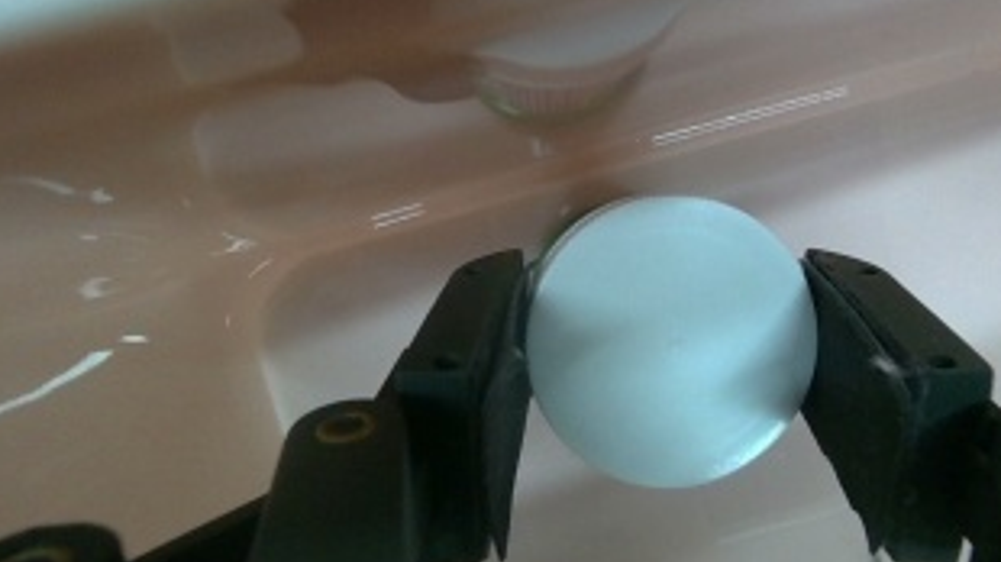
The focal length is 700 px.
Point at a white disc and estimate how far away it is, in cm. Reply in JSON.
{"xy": [670, 327], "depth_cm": 8.6}
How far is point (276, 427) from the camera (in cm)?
14.6
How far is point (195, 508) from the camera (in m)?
0.147
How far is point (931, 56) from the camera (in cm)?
15.1
